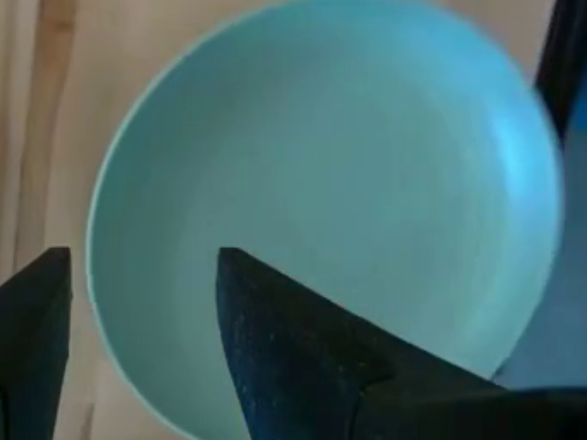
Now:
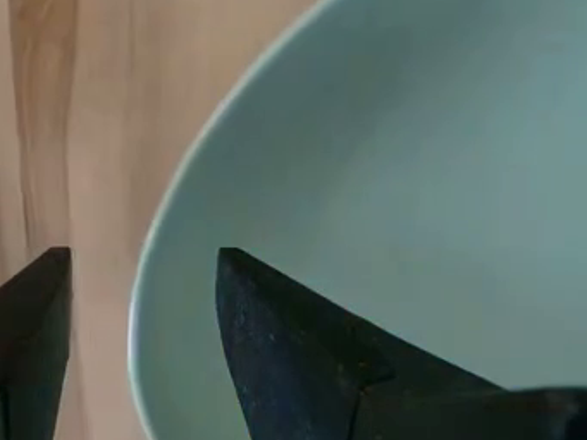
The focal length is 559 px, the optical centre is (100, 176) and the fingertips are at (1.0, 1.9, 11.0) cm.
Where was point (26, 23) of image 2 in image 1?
[41, 54]
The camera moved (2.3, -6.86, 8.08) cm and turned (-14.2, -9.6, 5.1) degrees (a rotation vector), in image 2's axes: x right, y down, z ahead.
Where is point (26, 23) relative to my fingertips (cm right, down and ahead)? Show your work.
In image 1: (41, 54)
Lens distortion: small
Corrected for the turn = (41, 54) rotated by (14.2, 9.6, -5.1) degrees = (116, -100)
Parallax in y = -100 − 23 = -123 px
Pixels from centre = -100 − 176 = -276 px
Depth = (focal length × move down − pixels from centre × move ahead) / parallax = (559 × (-6.86) − (-276) × 8.08) / (-123) = (-3834.74 − (-2230.08)) / (-123) = -1604.66 / (-123) = 13.0 cm
Right of the camera = (x − centre x) × depth / focal length = (26 − 100) × 13.0 / 559 = -1.7 cm
Down from the camera = (y − centre y) × depth / focal length = (23 − 176) × 13.0 / 559 = -3.6 cm
Offset = (right, down, depth) − fingertips = (-1.7, -3.6, 13.0) − (1.0, 1.9, 11.0) = (-2.7, -5.5, 2.0) cm
Between the fingers? no
